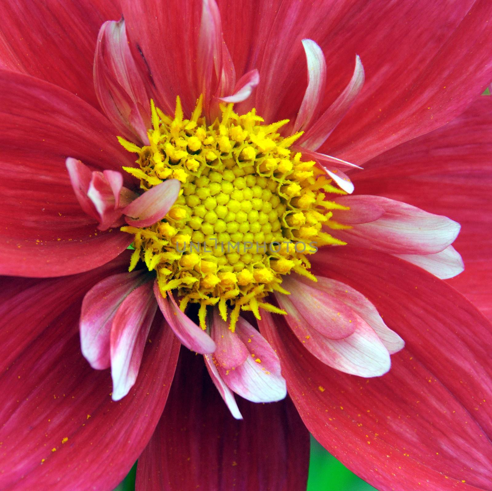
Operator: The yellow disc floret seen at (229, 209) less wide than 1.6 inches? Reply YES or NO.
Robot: YES
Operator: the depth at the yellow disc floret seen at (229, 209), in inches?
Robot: Looks like 2.9 inches.
